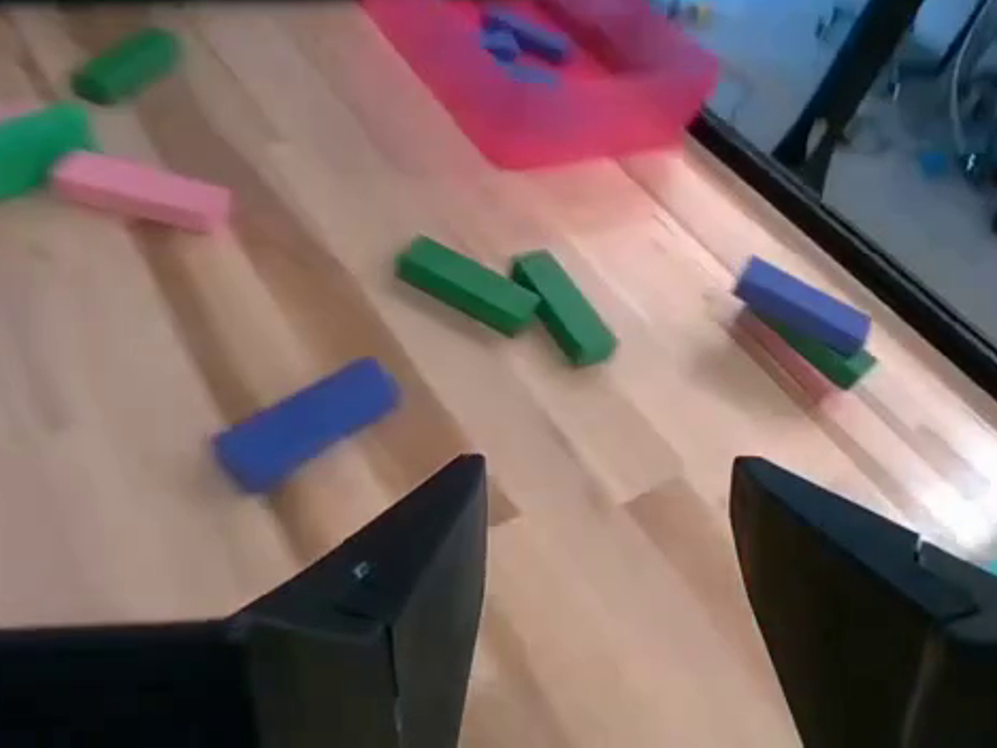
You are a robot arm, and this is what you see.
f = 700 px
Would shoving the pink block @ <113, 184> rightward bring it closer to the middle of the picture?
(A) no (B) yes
B
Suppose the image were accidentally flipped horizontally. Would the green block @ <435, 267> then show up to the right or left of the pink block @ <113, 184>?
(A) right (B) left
B
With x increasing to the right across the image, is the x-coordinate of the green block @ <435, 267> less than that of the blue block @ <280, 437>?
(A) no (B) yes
A
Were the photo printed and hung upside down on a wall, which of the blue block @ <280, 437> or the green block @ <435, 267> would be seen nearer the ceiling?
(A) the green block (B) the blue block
B
